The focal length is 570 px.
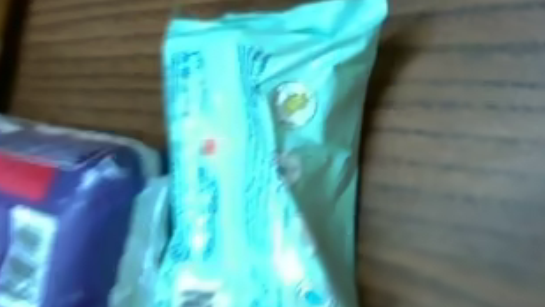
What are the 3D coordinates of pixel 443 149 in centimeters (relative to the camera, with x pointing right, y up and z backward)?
(5.0, 0.1, -17.1)

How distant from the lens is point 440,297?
16.9cm

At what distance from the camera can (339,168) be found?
166mm

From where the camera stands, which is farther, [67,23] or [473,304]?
[67,23]

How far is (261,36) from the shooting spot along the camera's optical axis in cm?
16.3

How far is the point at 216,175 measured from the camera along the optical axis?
0.178m

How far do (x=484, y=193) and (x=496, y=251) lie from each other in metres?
0.017

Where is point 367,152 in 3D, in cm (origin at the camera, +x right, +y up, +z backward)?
(3.0, 0.0, -18.2)

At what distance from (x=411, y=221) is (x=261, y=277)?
0.159 feet

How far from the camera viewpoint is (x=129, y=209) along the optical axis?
0.581ft

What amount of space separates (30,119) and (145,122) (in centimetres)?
7.2

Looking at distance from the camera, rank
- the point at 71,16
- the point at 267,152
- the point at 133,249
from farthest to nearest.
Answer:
the point at 71,16, the point at 133,249, the point at 267,152

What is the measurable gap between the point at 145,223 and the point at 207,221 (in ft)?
0.066

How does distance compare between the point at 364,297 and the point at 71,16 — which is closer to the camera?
the point at 364,297

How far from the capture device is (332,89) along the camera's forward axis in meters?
0.155

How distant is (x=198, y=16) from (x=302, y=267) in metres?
0.110

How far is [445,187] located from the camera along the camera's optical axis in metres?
0.170

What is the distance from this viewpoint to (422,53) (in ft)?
0.577

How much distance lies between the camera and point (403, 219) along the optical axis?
0.576 ft

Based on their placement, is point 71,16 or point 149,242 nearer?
point 149,242

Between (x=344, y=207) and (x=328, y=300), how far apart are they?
0.030 meters

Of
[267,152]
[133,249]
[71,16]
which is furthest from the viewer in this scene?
[71,16]

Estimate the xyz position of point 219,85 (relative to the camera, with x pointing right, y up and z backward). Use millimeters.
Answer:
(-16, 20, -173)
